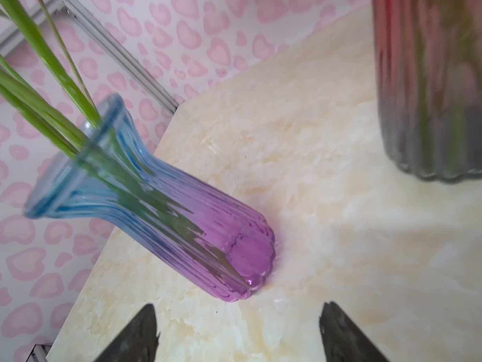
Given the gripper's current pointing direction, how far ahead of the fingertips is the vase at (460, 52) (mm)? 94
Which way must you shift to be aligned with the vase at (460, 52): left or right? right
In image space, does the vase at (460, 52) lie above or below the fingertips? above
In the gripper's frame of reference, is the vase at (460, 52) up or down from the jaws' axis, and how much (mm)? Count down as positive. -90
